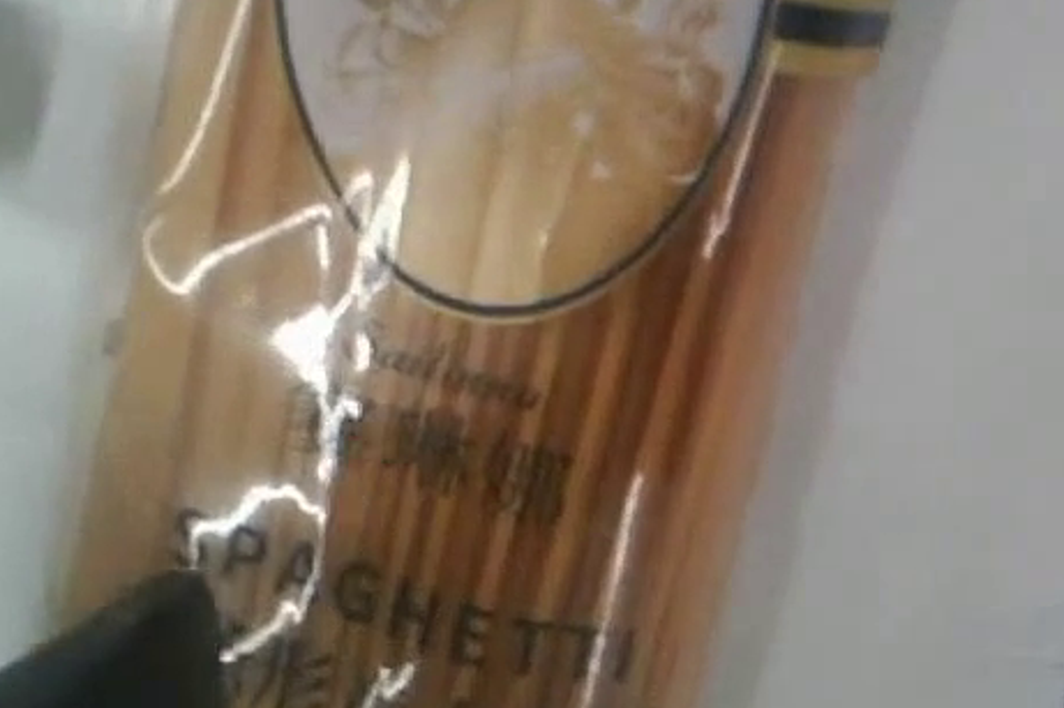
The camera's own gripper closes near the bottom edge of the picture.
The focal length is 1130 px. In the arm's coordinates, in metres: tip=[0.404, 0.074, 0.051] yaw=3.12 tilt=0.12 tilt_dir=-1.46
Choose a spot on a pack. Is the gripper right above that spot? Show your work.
Pack: pixel (448, 446)
Going straight down, the gripper lands at: (650, 599)
Gap right in the image ≈ -0.024 m
Gap up in the image ≈ 0.020 m
Image right, in the arm's axes = (cos(yaw), sin(yaw)) = (cos(3.12), sin(3.12)) = (-1.000, 0.022)
Image up, in the arm's axes = (-sin(yaw), cos(yaw)) = (-0.022, -1.000)
Move = gap right × image right + gap up × image up = -0.024 × (-1.000, 0.022) + 0.020 × (-0.022, -1.000) = (0.024, -0.021) m
New position = tip + move = (0.404, 0.074) + (0.024, -0.021) = (0.428, 0.053) m
Distance to move = √(0.024² + (-0.021)²) = 0.032 m
Lined up (within 0.02 m)? 0.032 ≥ 0.02, so no
